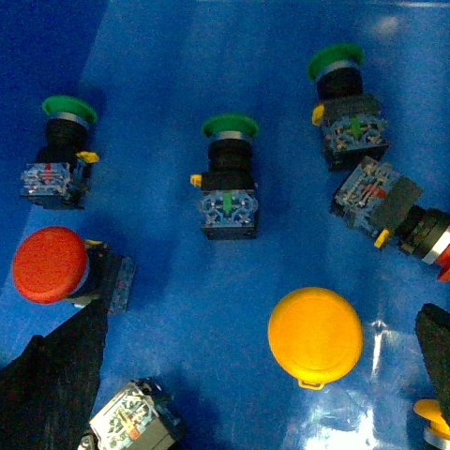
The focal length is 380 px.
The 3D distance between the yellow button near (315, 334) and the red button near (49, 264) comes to 12.2 centimeters.
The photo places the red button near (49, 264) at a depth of 17.3 centimeters.
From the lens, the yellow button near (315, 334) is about 14.2 centimeters away.
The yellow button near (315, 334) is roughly 3.6 centimeters across.
